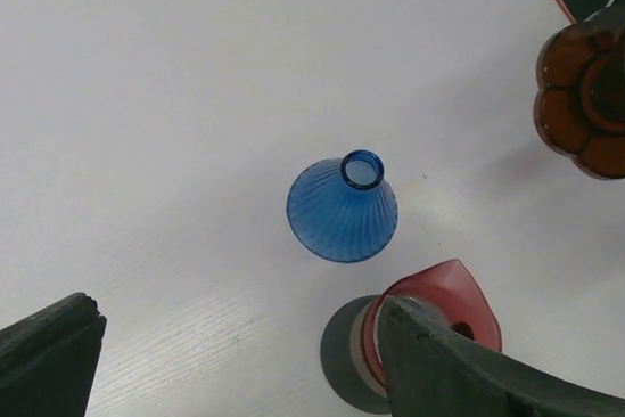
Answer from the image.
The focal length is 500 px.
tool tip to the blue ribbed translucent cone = 23.2 centimeters.
